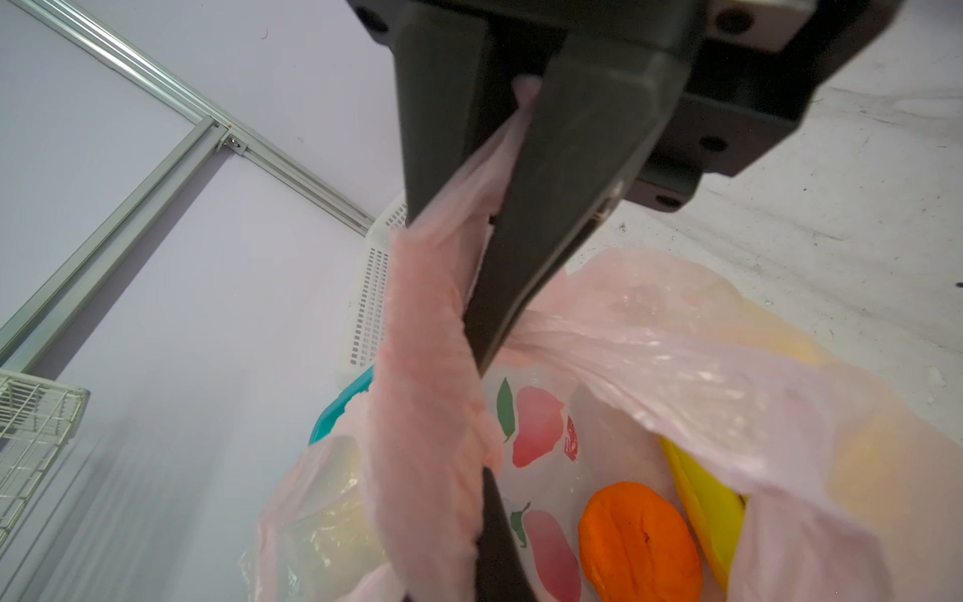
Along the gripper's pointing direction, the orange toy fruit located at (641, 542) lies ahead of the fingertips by 5.3 centimeters.
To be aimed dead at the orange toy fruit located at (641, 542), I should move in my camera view down.
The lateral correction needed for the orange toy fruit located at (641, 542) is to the right.
